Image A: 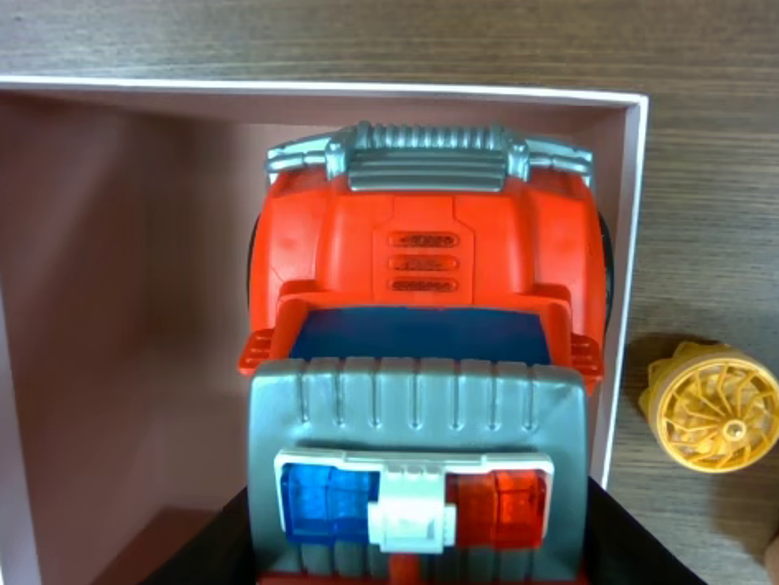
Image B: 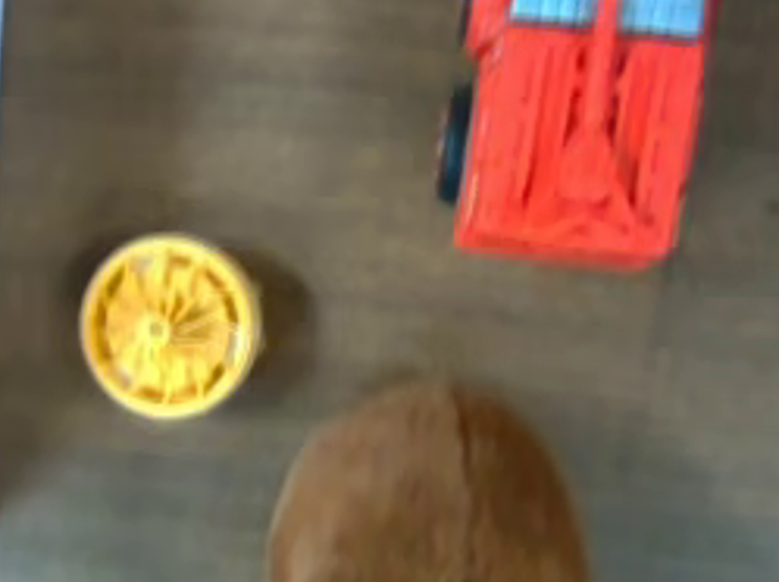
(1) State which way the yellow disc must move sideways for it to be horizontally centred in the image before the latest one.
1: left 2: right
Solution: 1
